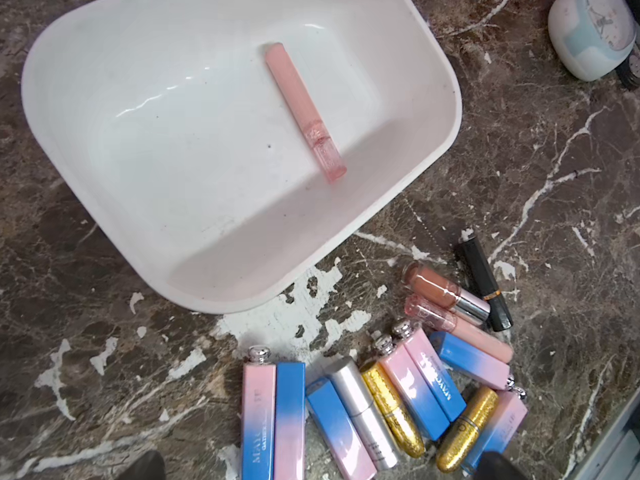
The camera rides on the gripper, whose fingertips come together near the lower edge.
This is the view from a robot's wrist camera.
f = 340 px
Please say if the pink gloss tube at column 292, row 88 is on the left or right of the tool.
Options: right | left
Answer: left
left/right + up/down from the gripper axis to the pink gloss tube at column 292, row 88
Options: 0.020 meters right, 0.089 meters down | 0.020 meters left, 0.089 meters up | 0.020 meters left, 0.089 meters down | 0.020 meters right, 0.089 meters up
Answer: 0.020 meters left, 0.089 meters up
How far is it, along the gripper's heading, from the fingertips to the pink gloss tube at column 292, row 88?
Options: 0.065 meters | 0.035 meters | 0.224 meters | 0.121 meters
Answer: 0.224 meters
